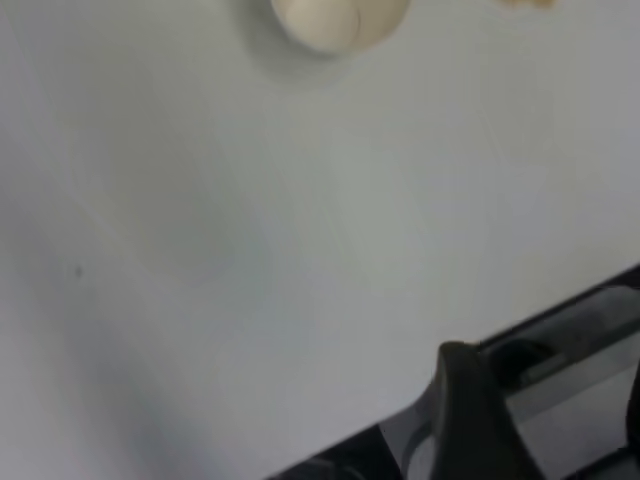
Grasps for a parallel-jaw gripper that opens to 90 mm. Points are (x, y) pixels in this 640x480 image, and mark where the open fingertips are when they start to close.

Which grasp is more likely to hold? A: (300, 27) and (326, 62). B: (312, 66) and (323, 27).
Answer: B

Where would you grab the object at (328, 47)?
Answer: [[306, 65], [320, 24]]

